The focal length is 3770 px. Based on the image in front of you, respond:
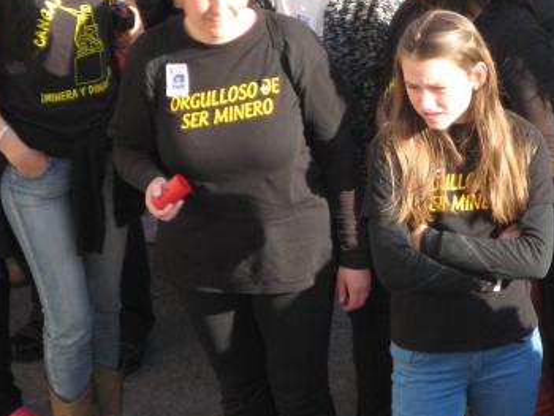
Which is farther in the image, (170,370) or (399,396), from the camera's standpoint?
(170,370)

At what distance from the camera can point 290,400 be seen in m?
10.9

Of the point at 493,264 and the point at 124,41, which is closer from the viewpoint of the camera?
the point at 493,264

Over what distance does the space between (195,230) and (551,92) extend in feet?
3.57

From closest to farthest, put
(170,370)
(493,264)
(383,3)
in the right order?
(493,264) < (383,3) < (170,370)

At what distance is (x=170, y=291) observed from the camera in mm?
14826

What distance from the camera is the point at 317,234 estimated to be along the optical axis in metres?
10.7

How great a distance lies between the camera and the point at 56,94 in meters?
11.4

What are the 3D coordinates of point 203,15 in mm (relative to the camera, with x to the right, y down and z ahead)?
(-203, -532, 10377)

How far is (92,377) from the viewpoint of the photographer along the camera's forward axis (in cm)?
1204

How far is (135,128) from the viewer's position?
1070cm

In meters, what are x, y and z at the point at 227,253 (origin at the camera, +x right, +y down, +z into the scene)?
(-0.14, 0.13, 10.59)

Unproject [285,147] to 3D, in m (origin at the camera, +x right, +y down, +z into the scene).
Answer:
(0.02, -0.17, 10.53)

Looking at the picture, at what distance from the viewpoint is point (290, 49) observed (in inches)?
415

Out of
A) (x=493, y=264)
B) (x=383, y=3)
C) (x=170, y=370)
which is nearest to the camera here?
(x=493, y=264)

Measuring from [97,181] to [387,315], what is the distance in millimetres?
1055

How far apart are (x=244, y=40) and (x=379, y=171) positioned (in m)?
0.99

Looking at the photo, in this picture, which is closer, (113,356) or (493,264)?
(493,264)

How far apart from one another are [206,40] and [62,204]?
4.04ft

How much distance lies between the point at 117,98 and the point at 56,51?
0.27 meters

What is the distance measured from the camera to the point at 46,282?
11.6 m

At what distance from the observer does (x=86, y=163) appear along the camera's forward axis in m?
11.5

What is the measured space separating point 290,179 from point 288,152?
3.7 inches
